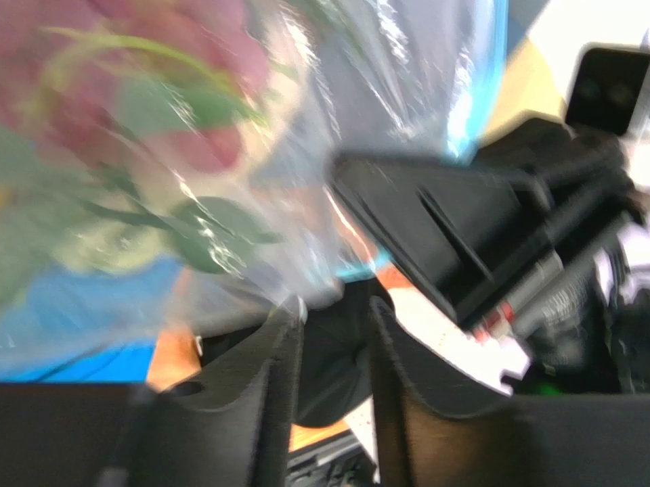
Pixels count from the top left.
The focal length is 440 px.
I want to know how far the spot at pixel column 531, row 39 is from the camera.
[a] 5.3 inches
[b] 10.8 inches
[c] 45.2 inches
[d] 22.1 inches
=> b
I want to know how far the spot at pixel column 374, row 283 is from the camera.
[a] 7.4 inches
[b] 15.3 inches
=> b
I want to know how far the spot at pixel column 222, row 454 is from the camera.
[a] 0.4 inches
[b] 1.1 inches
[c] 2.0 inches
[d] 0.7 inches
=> c
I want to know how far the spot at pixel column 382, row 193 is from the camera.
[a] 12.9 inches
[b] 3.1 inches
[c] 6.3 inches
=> c
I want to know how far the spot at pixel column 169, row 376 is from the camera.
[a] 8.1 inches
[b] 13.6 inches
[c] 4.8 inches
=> b
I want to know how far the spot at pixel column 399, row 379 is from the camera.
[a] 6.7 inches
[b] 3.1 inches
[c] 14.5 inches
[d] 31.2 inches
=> b
